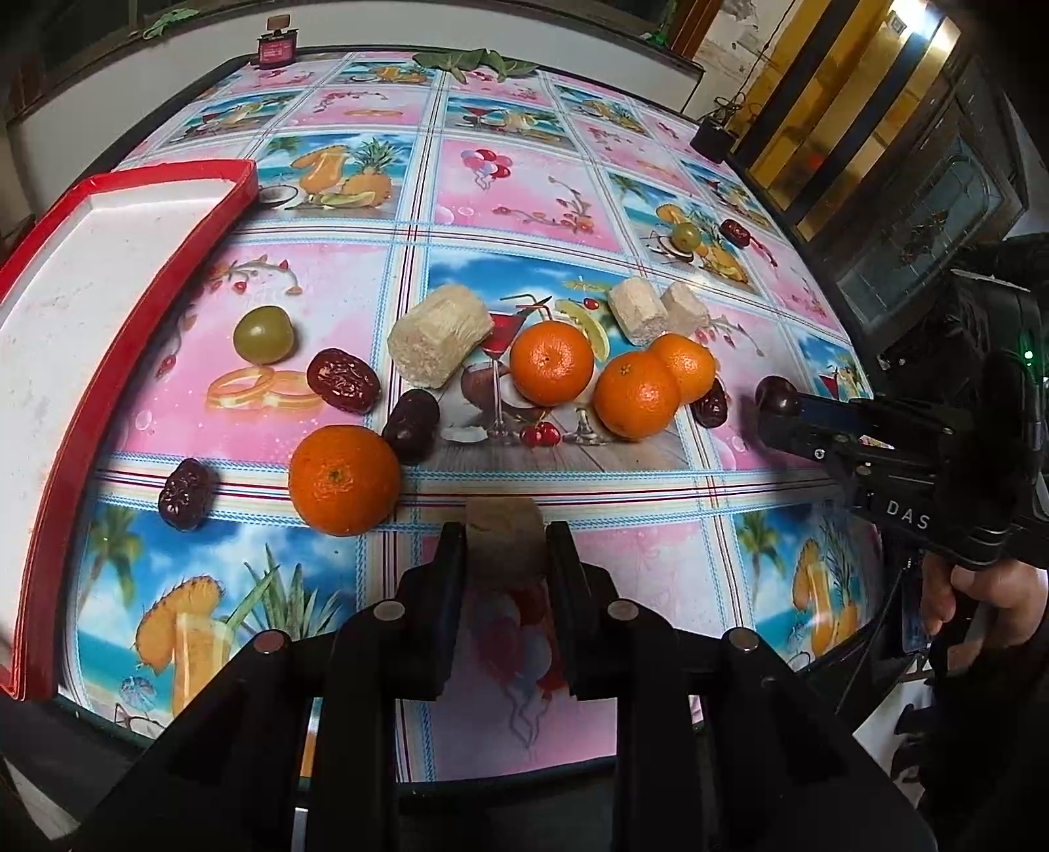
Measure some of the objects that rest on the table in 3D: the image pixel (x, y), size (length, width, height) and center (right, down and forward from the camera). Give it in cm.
1. green grape: [265, 335]; [2.5, 1.9, 1.9]; [-10.5, -3.5, 13.8] cm

